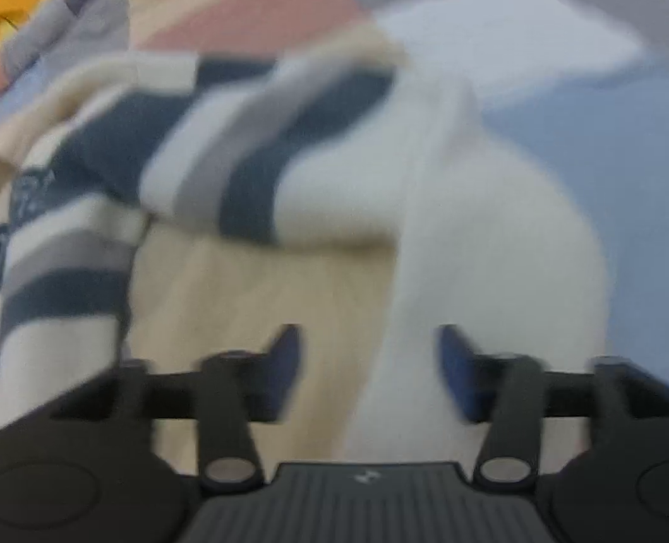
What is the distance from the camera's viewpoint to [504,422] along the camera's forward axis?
0.070 meters

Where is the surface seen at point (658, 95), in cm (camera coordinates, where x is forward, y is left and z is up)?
(23.2, -20.6, 10.8)

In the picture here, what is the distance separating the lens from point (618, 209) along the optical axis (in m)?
0.205

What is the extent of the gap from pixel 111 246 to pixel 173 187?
0.060 m

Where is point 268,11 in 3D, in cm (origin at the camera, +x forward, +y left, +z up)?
(42.4, 7.2, 26.2)

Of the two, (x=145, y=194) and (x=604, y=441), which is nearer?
(x=604, y=441)

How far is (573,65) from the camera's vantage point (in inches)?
10.50

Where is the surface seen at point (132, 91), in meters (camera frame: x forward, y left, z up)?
(0.299, 0.148, 0.125)

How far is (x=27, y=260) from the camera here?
257mm

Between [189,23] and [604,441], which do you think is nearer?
[604,441]

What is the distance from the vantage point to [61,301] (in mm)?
237

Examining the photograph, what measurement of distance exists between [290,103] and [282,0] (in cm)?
26.0

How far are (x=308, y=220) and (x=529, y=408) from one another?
0.568ft

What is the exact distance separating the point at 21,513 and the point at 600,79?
33.7cm

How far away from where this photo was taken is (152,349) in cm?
23.9

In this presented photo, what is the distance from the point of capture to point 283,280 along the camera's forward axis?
0.249 meters

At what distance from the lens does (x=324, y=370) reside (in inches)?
8.44

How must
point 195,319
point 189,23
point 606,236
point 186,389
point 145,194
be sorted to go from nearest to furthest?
1. point 186,389
2. point 606,236
3. point 195,319
4. point 145,194
5. point 189,23

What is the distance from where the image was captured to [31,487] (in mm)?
50

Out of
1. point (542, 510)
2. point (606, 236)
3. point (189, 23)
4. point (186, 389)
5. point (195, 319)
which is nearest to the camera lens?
point (542, 510)

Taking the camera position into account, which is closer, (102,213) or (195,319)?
(195,319)

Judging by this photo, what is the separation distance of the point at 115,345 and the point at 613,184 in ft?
0.945

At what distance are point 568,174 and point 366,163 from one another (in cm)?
11.0
